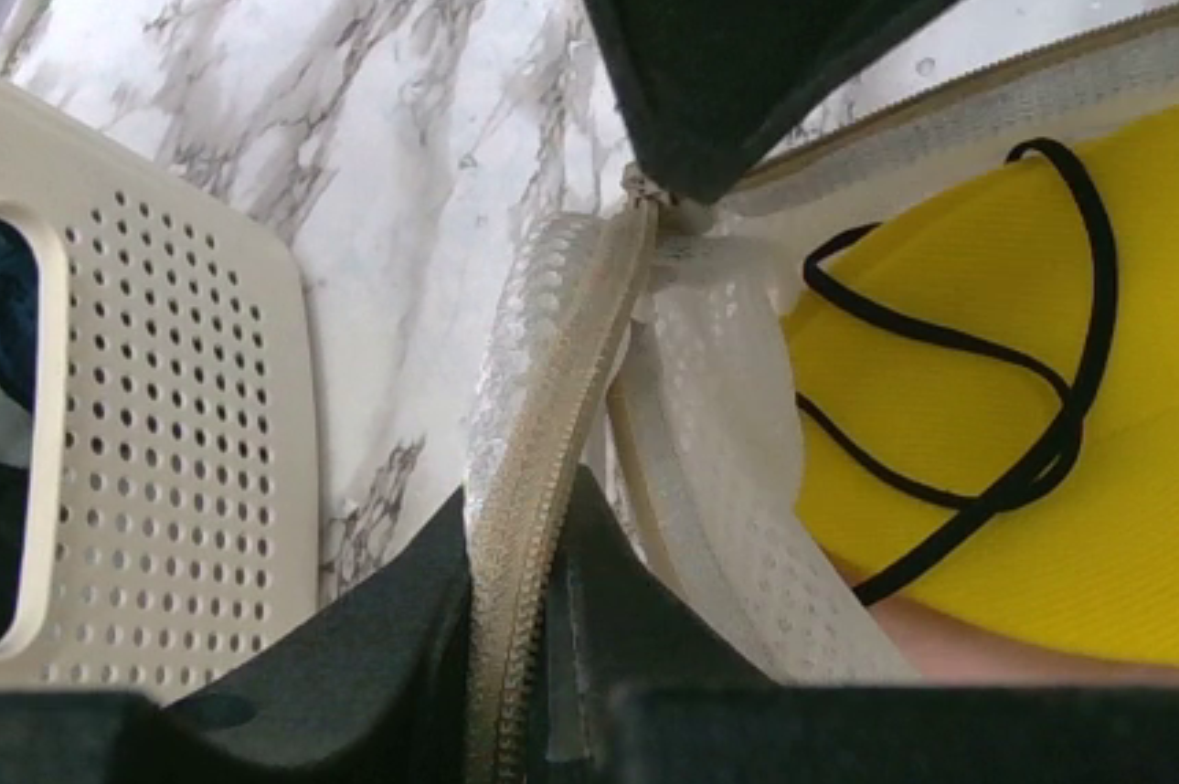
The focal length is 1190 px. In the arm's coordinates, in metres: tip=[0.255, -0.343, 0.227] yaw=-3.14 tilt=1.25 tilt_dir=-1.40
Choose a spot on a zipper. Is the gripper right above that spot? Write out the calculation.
Zipper: pixel (508, 549)
Spot straight below the gripper: (898, 624)
Gap right in the image ≈ 0.019 m (measured in the arm's xy plane; from this camera angle, the point appears left of the landing spot)
Gap up in the image ≈ -0.014 m (measured in the arm's xy plane; from this camera angle, the point appears above the landing spot)
Image right, in the arm's axes = (cos(yaw), sin(yaw)) = (cos(-3.14), sin(-3.14)) = (-1.000, -0.002)
Image up, in the arm's axes = (-sin(yaw), cos(yaw)) = (0.002, -1.000)
Move = gap right * image right + gap up * image up = 0.019 * (-1.000, -0.002) + (-0.014) * (0.002, -1.000) = (-0.019, 0.014) m
Goal = tip + move = (0.255, -0.343) + (-0.019, 0.014) = (0.236, -0.329) m
Distance to move = sqrt((-0.019)^2 + 0.014^2) = 0.024 m
Lined up (within 0.02 m)? 0.024 >= 0.02, so no
